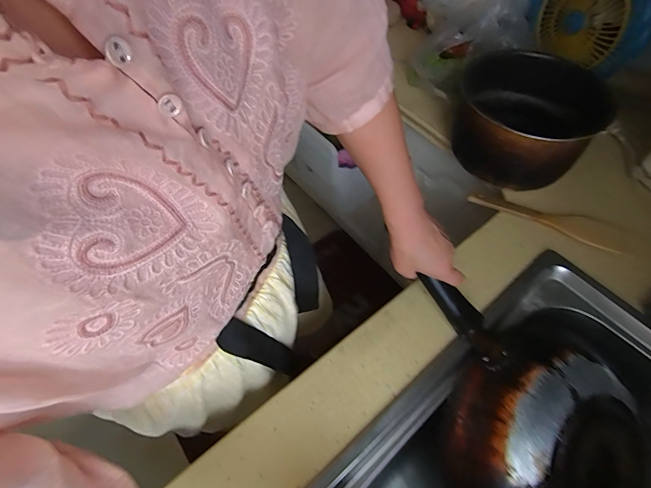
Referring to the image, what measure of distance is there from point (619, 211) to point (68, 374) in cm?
71.9

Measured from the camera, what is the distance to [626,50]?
2.051 ft

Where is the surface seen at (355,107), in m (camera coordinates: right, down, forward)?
(0.029, -0.125, 0.342)

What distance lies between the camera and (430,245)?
17.20 inches

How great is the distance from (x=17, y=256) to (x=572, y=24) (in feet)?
2.954

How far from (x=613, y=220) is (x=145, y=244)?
65.6 centimetres

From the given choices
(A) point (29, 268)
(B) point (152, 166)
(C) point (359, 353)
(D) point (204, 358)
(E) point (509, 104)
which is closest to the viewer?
(A) point (29, 268)

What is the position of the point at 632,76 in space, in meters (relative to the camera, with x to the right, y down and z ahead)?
(0.629, -0.343, 0.723)

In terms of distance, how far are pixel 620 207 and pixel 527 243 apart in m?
0.178

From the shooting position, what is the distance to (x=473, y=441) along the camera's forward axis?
409mm

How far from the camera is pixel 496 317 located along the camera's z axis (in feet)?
1.629

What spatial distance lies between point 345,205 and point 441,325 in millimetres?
566

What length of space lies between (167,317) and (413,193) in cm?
28.4

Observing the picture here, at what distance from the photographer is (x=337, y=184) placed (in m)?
0.908

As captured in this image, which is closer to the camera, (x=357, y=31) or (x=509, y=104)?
(x=357, y=31)

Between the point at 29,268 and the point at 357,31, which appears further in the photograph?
the point at 357,31

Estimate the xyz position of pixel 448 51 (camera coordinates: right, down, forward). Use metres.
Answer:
(0.249, -0.388, 0.740)

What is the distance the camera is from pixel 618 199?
58.7 cm

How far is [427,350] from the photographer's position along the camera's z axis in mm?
470

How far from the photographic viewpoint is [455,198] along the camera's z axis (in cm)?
81.8

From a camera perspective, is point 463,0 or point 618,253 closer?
point 618,253

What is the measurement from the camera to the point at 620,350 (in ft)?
1.563

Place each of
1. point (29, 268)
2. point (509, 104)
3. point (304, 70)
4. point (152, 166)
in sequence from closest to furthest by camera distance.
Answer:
point (29, 268), point (152, 166), point (304, 70), point (509, 104)
